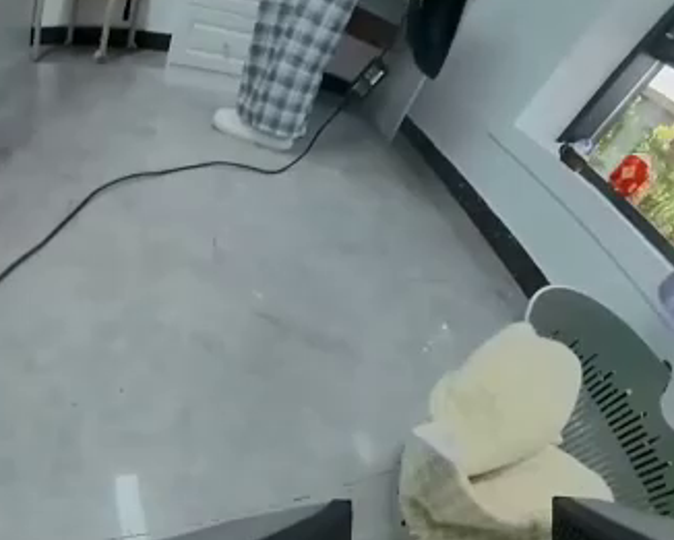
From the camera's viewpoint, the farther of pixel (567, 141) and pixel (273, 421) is pixel (567, 141).
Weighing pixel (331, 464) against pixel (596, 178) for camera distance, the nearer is pixel (331, 464).
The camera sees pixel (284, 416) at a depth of 40 cm.
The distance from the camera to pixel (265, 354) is 48 cm.
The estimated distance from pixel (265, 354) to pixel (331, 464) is 19 cm.
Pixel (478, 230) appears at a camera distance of 113 cm.
